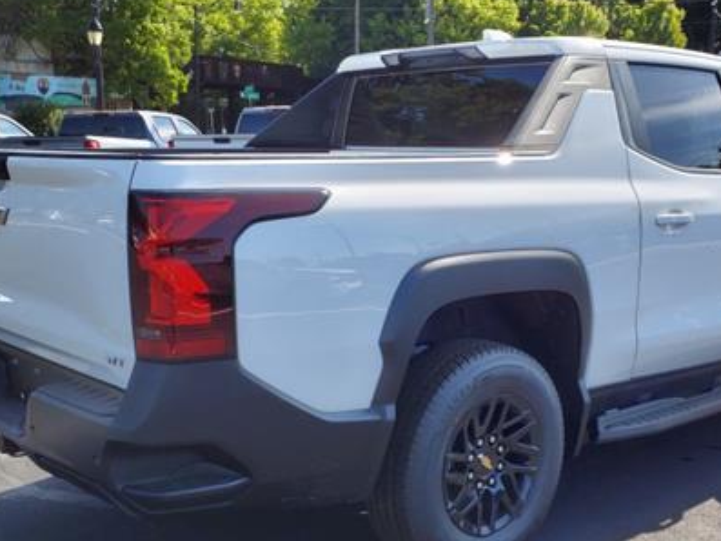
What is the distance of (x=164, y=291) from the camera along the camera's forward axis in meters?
2.41

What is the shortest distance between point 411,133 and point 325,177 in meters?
1.74

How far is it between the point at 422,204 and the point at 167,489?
1130 mm

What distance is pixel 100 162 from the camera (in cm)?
259

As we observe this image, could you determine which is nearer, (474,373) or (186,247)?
(186,247)

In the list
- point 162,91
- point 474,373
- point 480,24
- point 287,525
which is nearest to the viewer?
point 474,373

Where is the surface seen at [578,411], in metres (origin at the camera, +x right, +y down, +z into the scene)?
(0.84, 0.54, 3.40)

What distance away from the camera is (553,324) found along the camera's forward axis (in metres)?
3.35

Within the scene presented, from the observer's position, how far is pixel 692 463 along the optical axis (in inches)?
167

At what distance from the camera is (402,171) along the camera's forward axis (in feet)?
9.21

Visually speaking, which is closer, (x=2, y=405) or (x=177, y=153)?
(x=177, y=153)

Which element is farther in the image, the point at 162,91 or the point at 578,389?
the point at 162,91

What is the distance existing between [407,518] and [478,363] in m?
0.56

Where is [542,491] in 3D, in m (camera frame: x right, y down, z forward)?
(0.68, 0.82, 3.28)

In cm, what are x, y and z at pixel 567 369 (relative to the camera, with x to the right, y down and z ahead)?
(79, 38, 337)

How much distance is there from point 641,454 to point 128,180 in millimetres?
3056

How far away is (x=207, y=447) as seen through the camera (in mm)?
2493

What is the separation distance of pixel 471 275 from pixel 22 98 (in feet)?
138

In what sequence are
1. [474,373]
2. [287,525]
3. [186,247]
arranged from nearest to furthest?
[186,247] < [474,373] < [287,525]

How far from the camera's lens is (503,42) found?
3819mm

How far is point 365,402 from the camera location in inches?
107

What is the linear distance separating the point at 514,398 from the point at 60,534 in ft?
6.38

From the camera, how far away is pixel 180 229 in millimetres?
2398
